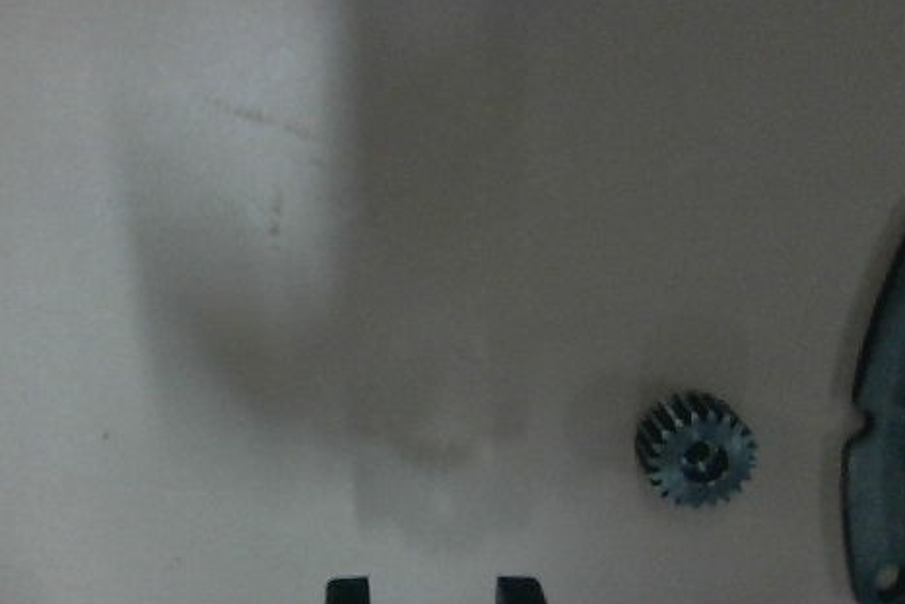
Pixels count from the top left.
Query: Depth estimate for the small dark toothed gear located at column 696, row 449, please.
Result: 0.181 metres.
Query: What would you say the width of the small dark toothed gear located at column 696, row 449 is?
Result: 0.021 metres.
